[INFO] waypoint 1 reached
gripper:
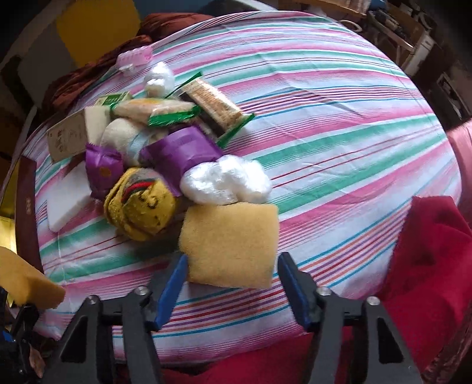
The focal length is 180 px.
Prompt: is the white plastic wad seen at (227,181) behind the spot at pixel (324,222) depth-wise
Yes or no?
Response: no

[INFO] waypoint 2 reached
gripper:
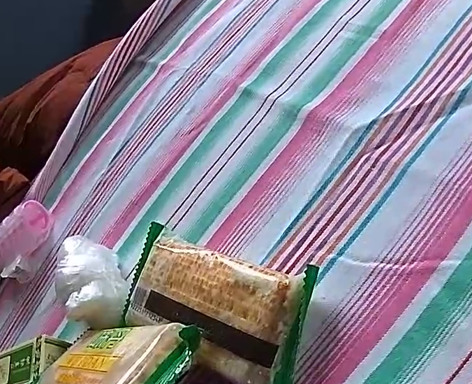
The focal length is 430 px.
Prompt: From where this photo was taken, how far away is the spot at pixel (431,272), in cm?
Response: about 15.5cm

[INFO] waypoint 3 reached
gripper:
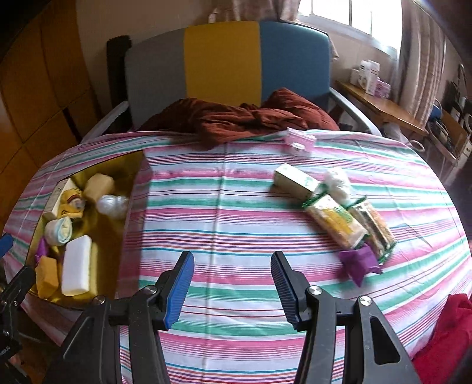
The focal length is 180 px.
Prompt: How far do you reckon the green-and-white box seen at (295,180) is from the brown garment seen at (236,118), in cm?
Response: about 20.7cm

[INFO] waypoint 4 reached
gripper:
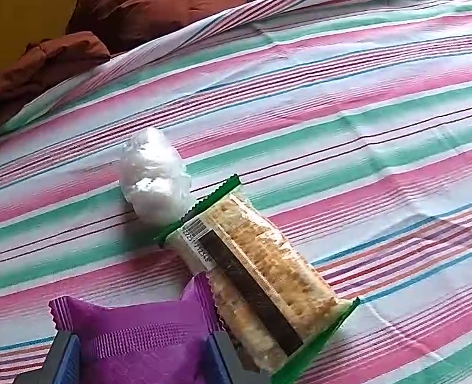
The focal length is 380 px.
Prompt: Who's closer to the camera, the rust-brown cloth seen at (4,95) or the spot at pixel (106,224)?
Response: the spot at pixel (106,224)

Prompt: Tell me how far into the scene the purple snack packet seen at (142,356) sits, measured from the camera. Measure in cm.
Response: about 10.8cm

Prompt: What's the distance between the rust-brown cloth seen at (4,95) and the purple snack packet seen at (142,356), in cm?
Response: about 32.5cm

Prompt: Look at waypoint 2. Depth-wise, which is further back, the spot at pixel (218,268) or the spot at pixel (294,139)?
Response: the spot at pixel (294,139)

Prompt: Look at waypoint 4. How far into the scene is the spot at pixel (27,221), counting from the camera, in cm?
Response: about 25.1cm

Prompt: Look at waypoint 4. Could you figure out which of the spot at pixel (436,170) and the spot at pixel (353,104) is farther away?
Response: the spot at pixel (353,104)

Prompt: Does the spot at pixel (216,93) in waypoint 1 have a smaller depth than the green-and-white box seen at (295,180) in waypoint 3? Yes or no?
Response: yes

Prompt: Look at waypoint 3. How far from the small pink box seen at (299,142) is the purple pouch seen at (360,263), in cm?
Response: about 26.3cm

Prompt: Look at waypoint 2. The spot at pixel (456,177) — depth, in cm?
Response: about 16.9cm

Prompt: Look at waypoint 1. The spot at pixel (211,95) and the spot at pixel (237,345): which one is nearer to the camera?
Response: the spot at pixel (237,345)

